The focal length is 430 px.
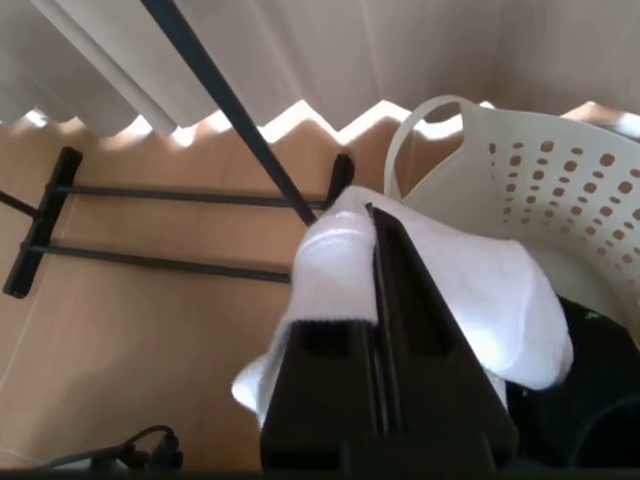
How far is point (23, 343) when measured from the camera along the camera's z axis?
39.99 inches

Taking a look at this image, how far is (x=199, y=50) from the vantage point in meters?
0.416

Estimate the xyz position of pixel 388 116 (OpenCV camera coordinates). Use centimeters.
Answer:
(15.6, -27.7, 97.3)

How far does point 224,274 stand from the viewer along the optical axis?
0.924 metres

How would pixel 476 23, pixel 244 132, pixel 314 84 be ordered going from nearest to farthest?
pixel 244 132, pixel 476 23, pixel 314 84

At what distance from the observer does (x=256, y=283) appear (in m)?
0.908

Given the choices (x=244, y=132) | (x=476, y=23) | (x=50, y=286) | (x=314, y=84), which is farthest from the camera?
(x=50, y=286)

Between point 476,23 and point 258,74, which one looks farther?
point 258,74

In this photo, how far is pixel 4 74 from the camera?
104.1 cm

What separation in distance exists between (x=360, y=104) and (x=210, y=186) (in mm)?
400

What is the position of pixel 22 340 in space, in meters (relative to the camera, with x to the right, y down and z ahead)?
(-0.697, 0.236, 1.019)

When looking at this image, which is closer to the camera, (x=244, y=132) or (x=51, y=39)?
(x=244, y=132)

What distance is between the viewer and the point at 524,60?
72.6 cm

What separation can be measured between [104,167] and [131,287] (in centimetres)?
36.9

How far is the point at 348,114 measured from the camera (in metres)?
0.927

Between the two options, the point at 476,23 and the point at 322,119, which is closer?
the point at 476,23

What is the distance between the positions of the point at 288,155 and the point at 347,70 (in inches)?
10.23

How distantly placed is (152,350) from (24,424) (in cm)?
33.4

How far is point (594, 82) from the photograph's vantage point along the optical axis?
73.9 cm

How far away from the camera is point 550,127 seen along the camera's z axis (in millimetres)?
531

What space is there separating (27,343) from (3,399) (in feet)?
0.415

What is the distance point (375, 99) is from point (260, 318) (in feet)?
1.701

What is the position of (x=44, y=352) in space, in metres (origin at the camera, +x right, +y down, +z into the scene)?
(-0.626, 0.257, 0.990)
